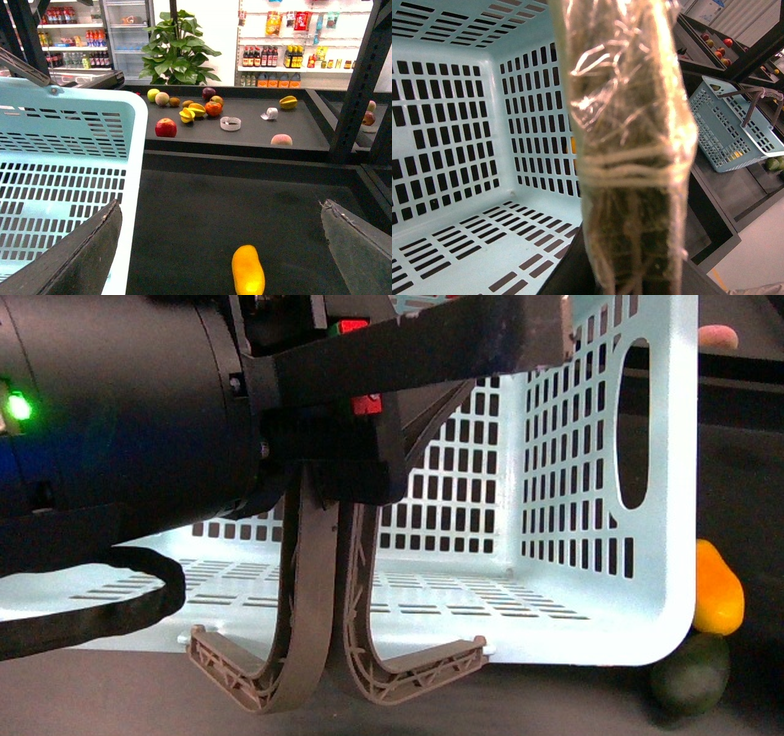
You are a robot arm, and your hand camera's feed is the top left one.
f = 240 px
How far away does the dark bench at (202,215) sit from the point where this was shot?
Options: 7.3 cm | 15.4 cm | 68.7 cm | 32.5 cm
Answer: 68.7 cm
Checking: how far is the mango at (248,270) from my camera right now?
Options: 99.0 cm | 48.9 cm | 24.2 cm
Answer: 48.9 cm
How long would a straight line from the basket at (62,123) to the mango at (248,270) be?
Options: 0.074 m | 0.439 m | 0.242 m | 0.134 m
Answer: 0.439 m
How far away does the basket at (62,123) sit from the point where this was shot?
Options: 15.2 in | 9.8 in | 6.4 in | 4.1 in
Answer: 15.2 in
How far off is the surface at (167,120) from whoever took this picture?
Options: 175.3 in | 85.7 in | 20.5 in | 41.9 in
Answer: 41.9 in
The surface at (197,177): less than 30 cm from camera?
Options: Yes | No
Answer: No
